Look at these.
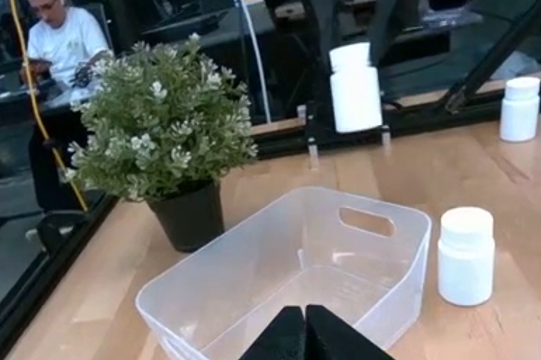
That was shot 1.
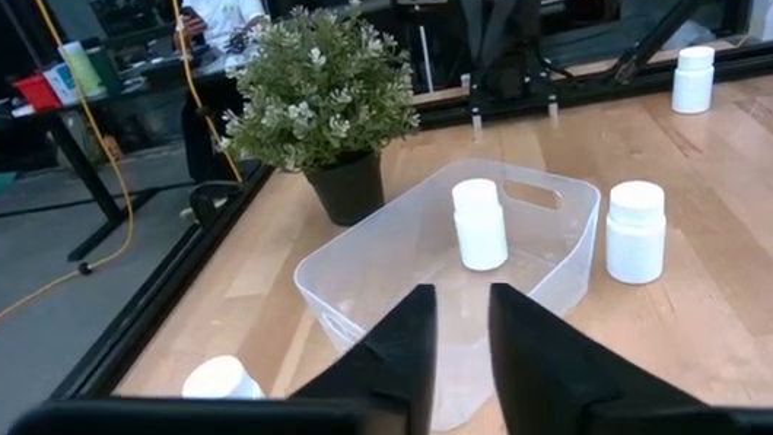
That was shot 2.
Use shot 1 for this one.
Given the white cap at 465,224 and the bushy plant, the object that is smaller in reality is the white cap.
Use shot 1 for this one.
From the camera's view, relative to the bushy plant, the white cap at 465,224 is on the right.
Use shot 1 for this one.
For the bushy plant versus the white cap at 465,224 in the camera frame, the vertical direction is up.
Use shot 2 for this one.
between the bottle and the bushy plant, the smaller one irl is the bottle.
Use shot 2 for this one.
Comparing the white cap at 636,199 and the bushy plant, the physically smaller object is the white cap.
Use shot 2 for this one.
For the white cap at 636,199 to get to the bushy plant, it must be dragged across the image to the left.
